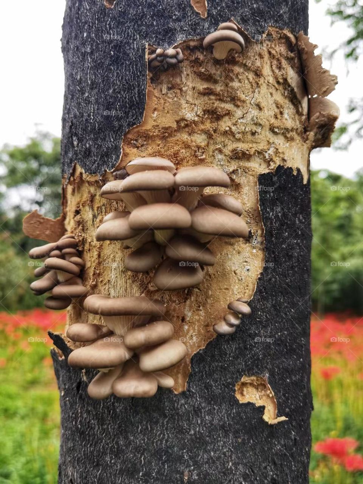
Question: Set the gripper width for the small mushroom cluster located at 171,219: how wide is it? (in mm) Use a full sentence.
Answer: The small mushroom cluster located at 171,219 is roughly 126 millimeters across.

Question: Tell me how wide the fungus growing on trunk located at 59,272 is. (in mm) Use a full sentence.
Answer: The real width of the fungus growing on trunk located at 59,272 is roughly 46 millimeters.

Question: How far back from the lens is the small mushroom cluster located at 171,219? (in mm) Use a full sentence.
Answer: The distance from the camera to the small mushroom cluster located at 171,219 is 405 millimeters.

Question: Which is closer to the camera if you compare the fungus growing on trunk located at 59,272 and the brown mushroom located at 124,311? Use a full sentence.
Answer: Of the fungus growing on trunk located at 59,272 and the brown mushroom located at 124,311, the lower depth value goes to the brown mushroom.

Question: How much does the brown mushroom located at 124,311 measure along its longest side? (in mm) Use a full sentence.
Answer: From one end to the other, the brown mushroom located at 124,311 is roughly 68 millimeters.

Question: If you measured straight from the small mushroom cluster located at 171,219 to the brown mushroom located at 124,311 with a ruler, what would you get? (in mm) Use a full sentence.
Answer: The vector from the small mushroom cluster located at 171,219 to the brown mushroom located at 124,311 has a length of 87 millimeters.

